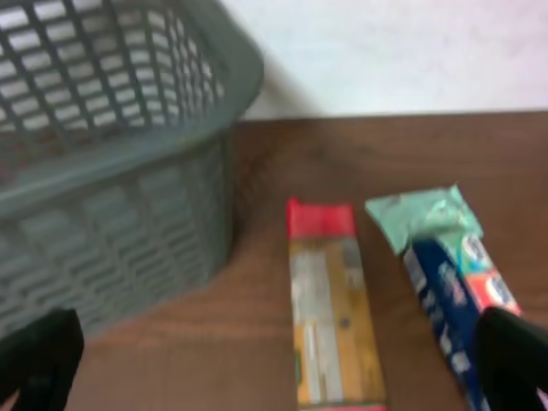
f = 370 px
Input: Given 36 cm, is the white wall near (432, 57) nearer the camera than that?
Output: No.
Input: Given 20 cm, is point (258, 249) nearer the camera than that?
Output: No.
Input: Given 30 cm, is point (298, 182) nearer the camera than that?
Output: No.
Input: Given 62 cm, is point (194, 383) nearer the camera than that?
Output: Yes.
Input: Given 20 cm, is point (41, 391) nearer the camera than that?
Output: Yes.
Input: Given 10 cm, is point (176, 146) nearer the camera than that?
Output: No.
